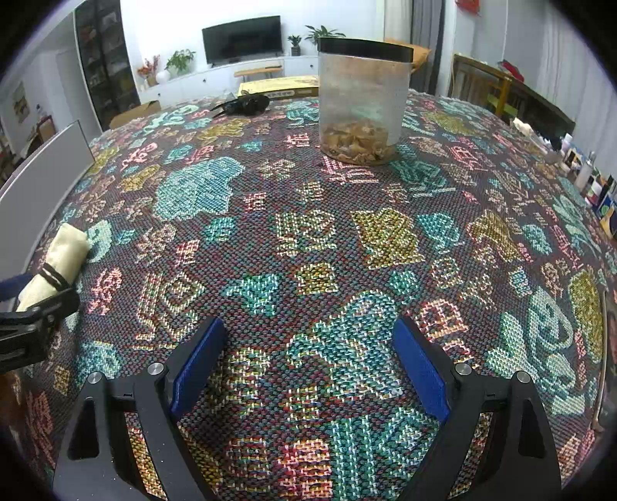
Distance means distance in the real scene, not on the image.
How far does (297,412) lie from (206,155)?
0.257 meters

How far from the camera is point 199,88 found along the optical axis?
203.6cm

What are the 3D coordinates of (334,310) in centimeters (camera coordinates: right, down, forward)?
(1.6, 2.9, 12.4)

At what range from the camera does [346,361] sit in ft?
0.348

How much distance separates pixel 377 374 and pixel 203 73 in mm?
3013

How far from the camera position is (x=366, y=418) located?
8.8 cm

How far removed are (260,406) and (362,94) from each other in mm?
222

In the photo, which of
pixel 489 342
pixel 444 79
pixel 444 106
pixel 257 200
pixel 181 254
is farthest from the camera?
pixel 444 79

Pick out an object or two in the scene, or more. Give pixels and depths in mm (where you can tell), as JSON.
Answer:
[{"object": "busy woven cloth", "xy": [309, 239], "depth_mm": 155}, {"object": "clear plastic jar", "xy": [363, 100]}]

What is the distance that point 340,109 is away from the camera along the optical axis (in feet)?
0.580

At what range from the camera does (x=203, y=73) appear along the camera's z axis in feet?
6.298

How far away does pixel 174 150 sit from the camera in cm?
26.1

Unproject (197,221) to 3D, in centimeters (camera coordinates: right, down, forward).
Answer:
(-8.3, -2.6, 17.0)

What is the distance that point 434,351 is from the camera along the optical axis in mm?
79

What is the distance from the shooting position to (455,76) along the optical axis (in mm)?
1422

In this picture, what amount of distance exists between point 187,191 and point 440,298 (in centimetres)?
21.8

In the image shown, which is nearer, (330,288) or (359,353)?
(359,353)

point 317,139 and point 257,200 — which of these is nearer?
point 257,200
